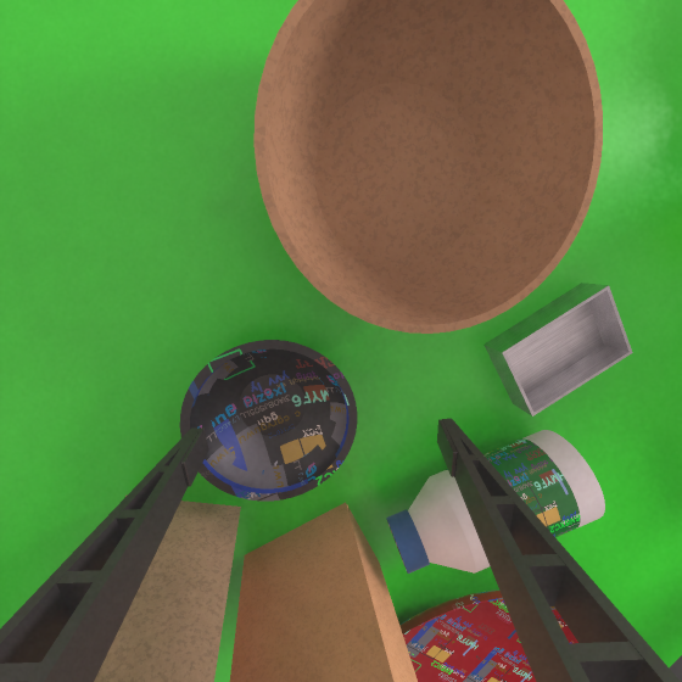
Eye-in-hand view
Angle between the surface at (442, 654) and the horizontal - 0°
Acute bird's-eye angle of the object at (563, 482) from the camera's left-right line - 19°
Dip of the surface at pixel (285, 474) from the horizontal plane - 54°
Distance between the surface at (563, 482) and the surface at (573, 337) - 8.8 cm
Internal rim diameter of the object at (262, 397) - 7.7 cm
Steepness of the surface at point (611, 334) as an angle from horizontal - 90°
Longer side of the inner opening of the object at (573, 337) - 6.7 cm
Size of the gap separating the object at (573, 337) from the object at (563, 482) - 1.3 cm
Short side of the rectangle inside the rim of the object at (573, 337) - 4.3 cm
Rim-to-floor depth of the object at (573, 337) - 1.7 cm
